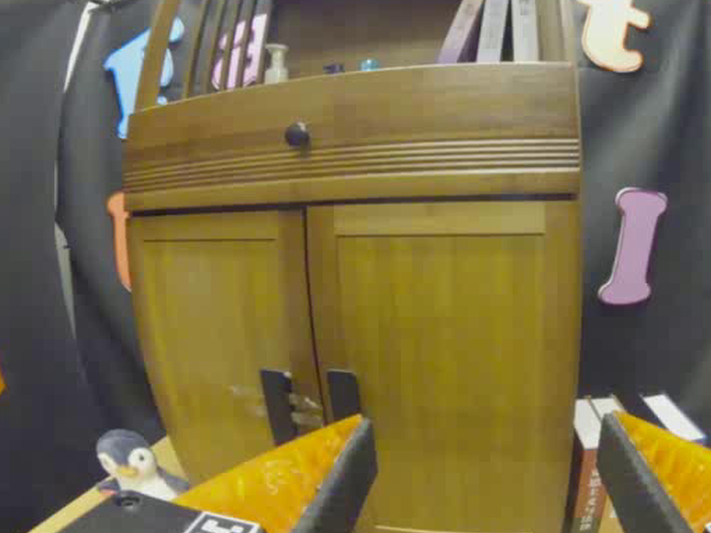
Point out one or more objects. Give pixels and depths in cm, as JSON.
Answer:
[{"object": "shoe cabinet", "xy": [368, 364], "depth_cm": 47.7}]

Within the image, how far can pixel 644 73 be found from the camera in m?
0.83

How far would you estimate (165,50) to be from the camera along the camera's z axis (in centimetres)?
54.9

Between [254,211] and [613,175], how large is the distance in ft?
2.64

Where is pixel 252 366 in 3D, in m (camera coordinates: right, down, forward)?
(-0.132, 0.136, 0.527)

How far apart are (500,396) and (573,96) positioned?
36.5cm

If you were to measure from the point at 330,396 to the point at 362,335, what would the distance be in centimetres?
9.1

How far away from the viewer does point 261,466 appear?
0.12 meters

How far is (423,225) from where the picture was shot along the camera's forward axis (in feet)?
1.42

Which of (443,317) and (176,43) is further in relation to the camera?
(176,43)

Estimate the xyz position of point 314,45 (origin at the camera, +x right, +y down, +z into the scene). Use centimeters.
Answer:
(-11.3, -51.0, 82.3)

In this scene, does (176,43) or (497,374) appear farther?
(176,43)

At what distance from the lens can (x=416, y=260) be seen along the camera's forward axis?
0.44m

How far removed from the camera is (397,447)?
0.49m

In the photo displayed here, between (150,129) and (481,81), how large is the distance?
41.9 cm

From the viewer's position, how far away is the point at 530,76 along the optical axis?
38.4 centimetres

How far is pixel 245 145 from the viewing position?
0.49 meters
